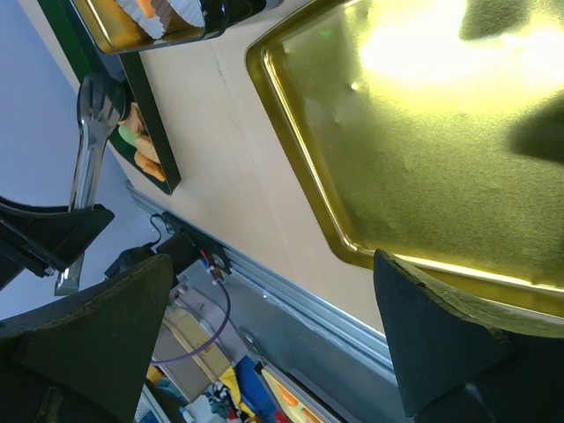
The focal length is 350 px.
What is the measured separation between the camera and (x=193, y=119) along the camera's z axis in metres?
0.356

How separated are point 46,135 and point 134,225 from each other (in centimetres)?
27.7

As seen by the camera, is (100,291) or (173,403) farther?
(173,403)

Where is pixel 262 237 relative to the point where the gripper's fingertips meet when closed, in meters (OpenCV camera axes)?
(-0.020, 0.008, 0.263)

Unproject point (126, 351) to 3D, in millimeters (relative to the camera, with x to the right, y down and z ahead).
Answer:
(-48, 42, 106)

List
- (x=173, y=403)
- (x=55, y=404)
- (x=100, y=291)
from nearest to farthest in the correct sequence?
1. (x=55, y=404)
2. (x=100, y=291)
3. (x=173, y=403)

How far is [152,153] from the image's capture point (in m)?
0.453

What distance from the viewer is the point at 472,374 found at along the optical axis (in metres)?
0.071

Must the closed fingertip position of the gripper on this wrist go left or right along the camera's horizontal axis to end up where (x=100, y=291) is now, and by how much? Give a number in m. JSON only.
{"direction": "left", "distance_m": 0.047}

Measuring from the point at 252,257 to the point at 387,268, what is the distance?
1.198 feet

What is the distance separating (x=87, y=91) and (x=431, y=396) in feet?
1.428

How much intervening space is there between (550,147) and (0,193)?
81.6cm

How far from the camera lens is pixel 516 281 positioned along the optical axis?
18.9 cm

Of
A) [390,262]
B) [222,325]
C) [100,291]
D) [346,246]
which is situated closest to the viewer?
[100,291]

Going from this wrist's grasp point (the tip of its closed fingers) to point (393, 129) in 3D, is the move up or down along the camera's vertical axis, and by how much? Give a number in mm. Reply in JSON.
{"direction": "up", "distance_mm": 65}

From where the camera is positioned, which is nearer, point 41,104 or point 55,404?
point 55,404

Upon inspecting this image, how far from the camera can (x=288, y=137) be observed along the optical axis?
247 millimetres

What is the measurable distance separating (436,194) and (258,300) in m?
0.432

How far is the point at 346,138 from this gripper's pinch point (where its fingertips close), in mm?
106

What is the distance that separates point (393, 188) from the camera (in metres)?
0.216

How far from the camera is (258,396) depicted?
66.02 inches

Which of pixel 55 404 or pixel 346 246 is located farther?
pixel 346 246

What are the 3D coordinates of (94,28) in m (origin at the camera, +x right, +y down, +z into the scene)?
(-0.150, -0.147, 0.273)

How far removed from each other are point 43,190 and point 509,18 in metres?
0.803

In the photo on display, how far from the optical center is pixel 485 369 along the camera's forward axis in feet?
0.217

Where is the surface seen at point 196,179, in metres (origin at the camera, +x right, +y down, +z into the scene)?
(-0.112, -0.045, 0.452)

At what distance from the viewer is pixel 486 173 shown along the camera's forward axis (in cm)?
16.7
